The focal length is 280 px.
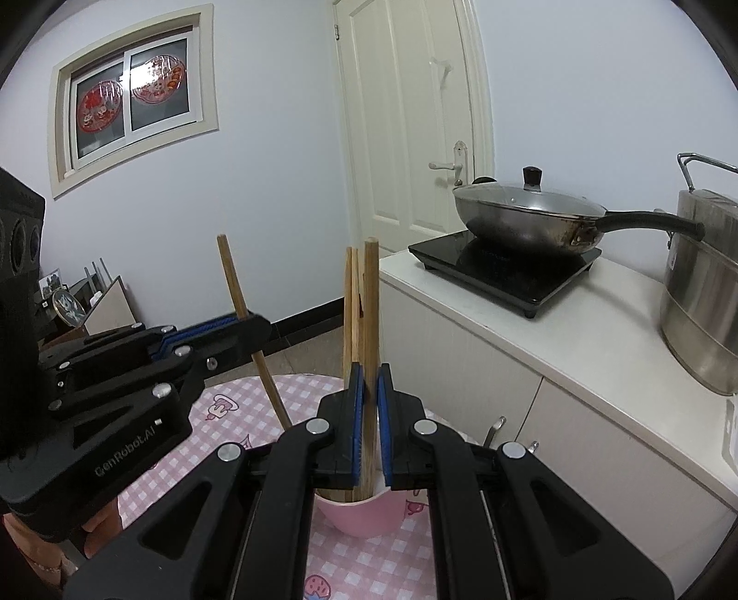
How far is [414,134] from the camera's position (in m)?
0.97

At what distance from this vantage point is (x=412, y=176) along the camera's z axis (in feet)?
3.58

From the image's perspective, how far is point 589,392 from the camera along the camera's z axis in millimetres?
231

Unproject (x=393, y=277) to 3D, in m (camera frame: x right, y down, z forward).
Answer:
(0.047, -0.043, 0.526)

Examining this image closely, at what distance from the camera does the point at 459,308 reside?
0.41 m

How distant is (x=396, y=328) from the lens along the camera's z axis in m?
0.57

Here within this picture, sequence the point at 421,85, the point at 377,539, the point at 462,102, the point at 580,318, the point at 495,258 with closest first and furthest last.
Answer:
the point at 377,539 < the point at 580,318 < the point at 495,258 < the point at 462,102 < the point at 421,85

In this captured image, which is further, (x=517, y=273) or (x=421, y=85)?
(x=421, y=85)

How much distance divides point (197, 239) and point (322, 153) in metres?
0.82

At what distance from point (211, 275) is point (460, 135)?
1.36m

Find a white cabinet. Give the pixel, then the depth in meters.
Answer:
[577, 351], 0.287 meters

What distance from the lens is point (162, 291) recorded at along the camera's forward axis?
4.133ft

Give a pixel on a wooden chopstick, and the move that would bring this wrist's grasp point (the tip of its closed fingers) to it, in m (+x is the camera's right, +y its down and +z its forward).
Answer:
(231, 272), offset (-0.071, -0.051, 0.005)

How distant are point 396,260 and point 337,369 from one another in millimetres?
976

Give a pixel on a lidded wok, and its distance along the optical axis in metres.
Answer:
(526,217), 0.359 metres

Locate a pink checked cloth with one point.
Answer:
[286,393]

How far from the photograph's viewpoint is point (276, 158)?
1.32 m

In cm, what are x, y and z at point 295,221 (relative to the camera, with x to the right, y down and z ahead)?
(-40.0, -44.1, 152.0)

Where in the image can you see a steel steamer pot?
(701, 295)

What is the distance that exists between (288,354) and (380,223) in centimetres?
89.8

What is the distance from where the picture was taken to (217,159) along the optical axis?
1171 millimetres

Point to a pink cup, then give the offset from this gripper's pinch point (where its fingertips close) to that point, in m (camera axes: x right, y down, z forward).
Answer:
(360, 517), offset (-0.006, 0.118, 0.031)

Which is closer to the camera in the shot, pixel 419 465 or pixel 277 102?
pixel 419 465
